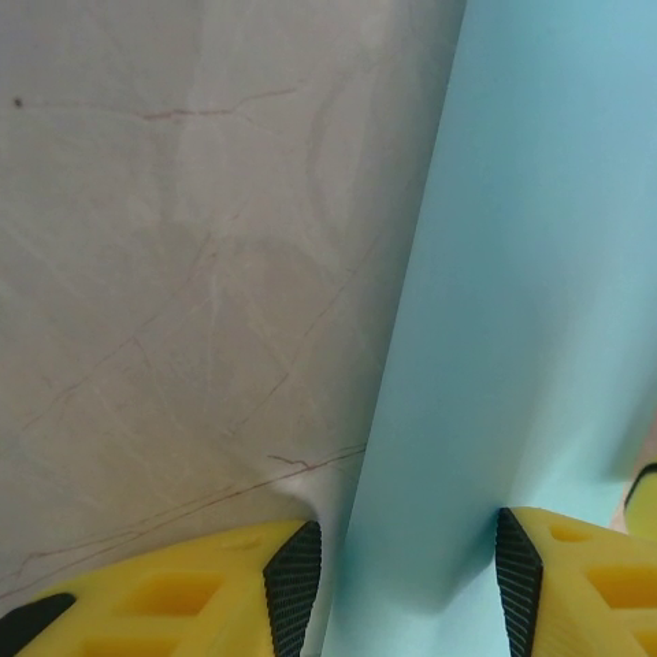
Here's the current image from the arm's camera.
[request] Need to align with the turquoise sheet seen at (x=609, y=126): what's my horizontal and vertical correction? Roughly is fine.
[reply] right: 3 centimeters; up: 6 centimeters
